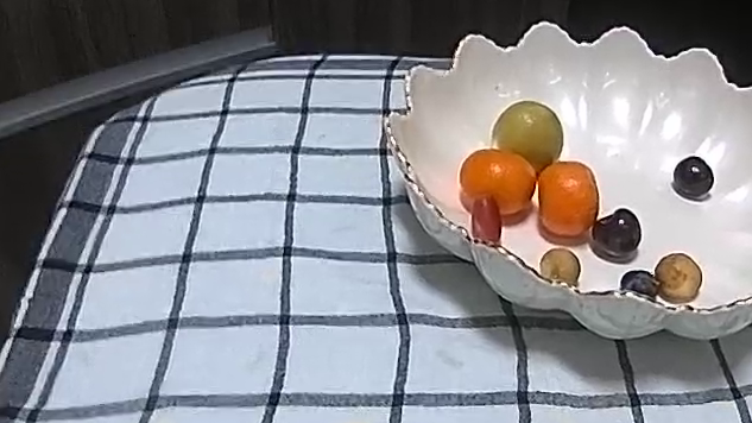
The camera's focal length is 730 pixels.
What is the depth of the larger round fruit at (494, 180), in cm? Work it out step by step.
True size ≈ 4.6 cm
Edges: (460, 169), (533, 193)
Size in the image = sqrt((533 - 460)^2 + (193 - 169)^2) = 77 px
Depth = focal length * true size / size in the image = 730 * 4.6 / 77 = 43.6 cm
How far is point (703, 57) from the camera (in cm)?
48.1
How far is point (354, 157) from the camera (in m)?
0.50
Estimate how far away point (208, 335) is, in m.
0.38
